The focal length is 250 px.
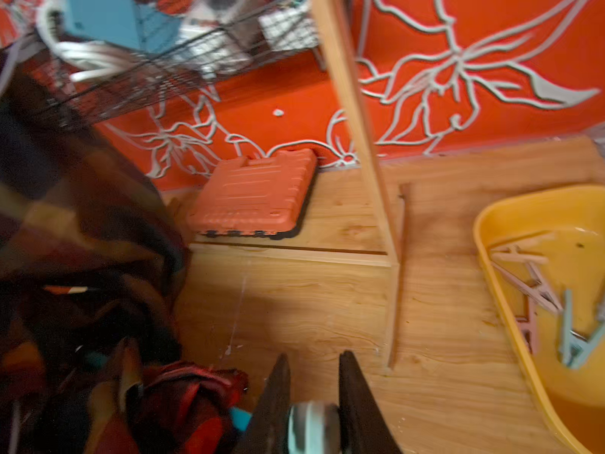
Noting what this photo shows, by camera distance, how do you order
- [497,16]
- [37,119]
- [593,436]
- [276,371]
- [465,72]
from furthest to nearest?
[37,119] → [465,72] → [497,16] → [593,436] → [276,371]

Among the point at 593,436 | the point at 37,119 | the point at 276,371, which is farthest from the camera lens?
the point at 37,119

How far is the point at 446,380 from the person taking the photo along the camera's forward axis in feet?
0.93

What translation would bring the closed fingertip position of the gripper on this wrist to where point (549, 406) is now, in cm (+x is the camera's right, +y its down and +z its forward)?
(19.0, 8.4, 9.7)

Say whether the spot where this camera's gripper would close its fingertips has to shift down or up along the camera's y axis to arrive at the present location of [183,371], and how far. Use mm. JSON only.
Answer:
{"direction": "down", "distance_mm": 81}

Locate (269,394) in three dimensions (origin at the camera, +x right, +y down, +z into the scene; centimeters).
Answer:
(-0.9, 4.5, 7.5)

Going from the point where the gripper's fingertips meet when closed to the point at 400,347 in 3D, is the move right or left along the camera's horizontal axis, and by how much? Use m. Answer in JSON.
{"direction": "right", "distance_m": 0.120}

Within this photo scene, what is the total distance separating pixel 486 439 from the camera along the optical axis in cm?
24.8

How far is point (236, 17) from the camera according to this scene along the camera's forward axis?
284mm

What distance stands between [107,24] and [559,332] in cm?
59.9

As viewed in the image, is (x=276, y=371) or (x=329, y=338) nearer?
(x=276, y=371)

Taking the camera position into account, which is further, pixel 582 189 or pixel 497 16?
pixel 497 16

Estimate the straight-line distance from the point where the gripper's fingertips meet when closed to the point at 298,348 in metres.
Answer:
0.30

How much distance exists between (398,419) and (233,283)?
33.3 cm

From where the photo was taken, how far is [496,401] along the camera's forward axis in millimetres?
258

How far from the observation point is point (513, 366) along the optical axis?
0.870ft

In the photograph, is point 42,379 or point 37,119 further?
point 37,119

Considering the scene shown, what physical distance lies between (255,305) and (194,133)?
1.373 ft

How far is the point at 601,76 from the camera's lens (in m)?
0.34

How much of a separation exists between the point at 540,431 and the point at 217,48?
492mm

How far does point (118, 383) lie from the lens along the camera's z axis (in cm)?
24.2

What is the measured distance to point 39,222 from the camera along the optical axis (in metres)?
0.39

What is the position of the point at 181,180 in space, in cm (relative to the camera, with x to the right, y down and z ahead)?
(-35.8, -13.1, 78.1)

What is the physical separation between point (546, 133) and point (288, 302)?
51.7 centimetres

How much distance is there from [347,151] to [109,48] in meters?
0.41

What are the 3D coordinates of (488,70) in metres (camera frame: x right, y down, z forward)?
(0.287, -0.223, 0.368)

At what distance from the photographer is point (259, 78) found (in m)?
0.47
